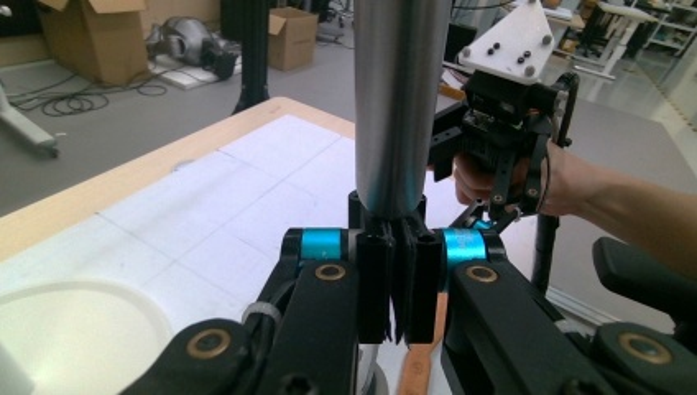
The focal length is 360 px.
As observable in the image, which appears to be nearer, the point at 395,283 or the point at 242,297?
the point at 395,283

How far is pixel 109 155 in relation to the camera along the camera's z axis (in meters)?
1.526

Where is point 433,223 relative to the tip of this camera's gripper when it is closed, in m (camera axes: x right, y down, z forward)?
(0.114, 0.033, 0.410)

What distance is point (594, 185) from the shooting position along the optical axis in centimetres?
30.0

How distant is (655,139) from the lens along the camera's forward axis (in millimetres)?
2816

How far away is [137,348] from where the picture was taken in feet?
0.989

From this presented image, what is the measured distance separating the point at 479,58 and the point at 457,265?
0.201 meters

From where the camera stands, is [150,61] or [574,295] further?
[150,61]

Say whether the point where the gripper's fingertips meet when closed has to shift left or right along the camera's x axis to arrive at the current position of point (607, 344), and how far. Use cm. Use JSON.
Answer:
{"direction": "right", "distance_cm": 2.9}

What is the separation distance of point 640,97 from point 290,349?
4977mm

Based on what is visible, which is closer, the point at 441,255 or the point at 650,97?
the point at 441,255

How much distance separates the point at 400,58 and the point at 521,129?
21.9 cm

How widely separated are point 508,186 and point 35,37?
9.020ft

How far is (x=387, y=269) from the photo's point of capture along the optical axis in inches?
3.19

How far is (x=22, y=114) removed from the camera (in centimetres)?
164.3

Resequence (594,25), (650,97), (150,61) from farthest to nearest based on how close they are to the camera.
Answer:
(594,25) > (650,97) > (150,61)

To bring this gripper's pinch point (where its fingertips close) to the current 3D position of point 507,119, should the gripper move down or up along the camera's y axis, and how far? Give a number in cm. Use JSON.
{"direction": "up", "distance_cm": 6.2}

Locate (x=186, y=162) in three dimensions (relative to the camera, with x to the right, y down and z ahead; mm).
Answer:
(-257, -53, 566)

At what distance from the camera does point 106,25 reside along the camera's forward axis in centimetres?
183.3

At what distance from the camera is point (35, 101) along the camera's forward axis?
1747 mm

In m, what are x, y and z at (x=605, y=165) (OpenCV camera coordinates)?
(1.658, -0.194, 2.268)

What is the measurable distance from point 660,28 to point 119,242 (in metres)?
6.179

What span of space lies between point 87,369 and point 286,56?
103.59 inches

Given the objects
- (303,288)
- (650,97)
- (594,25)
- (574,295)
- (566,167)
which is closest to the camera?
(303,288)

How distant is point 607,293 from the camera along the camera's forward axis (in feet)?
4.566

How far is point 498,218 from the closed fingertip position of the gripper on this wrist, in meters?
0.170

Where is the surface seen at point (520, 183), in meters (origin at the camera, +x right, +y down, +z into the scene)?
(0.131, -0.009, 0.270)
